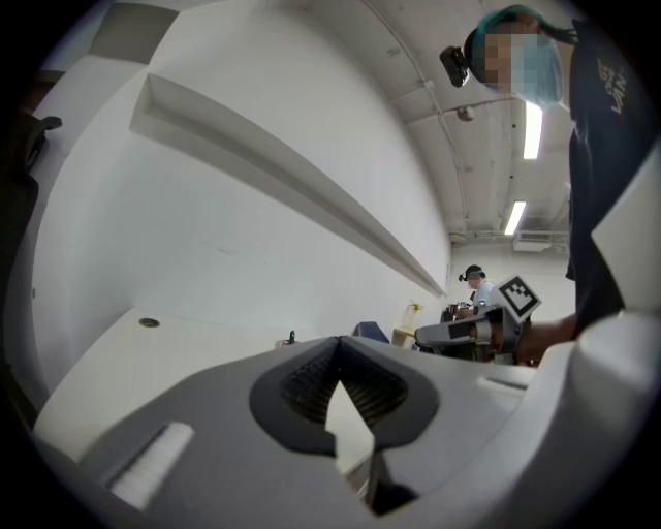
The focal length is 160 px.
Which one's further back, the spot at column 246, row 266 or the spot at column 363, row 239? -> The spot at column 363, row 239
Which one's further back, the spot at column 349, row 312 or the spot at column 229, row 351? -> The spot at column 349, row 312
Which one's further back, the spot at column 313, row 329 or the spot at column 396, row 341? -> The spot at column 396, row 341
Report the point-to-point distance between the spot at column 443, row 166 and the spot at column 363, row 239. -> 2.061 metres
